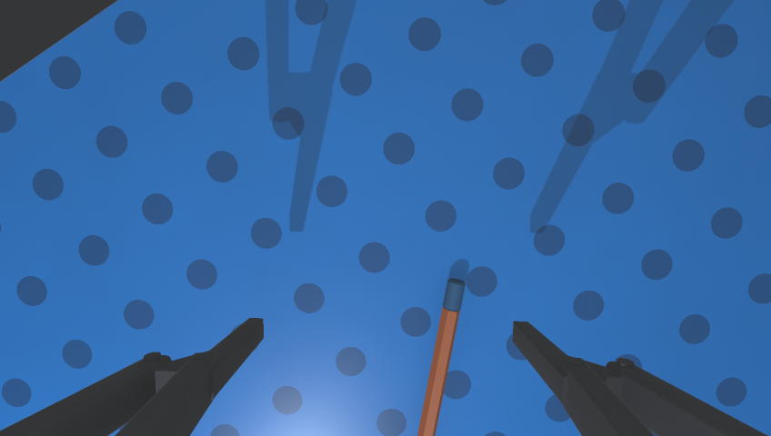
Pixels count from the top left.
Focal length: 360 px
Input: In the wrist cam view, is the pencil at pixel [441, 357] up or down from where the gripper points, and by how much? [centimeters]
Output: down 2.4
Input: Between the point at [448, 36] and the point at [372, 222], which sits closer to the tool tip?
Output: point at [372, 222]
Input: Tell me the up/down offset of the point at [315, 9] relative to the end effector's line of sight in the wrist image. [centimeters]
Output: up 14.6
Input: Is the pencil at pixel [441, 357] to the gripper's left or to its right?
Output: right
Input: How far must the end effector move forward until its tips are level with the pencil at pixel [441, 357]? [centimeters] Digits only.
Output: 2.5
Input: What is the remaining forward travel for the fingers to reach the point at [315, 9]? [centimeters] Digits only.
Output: 3.5
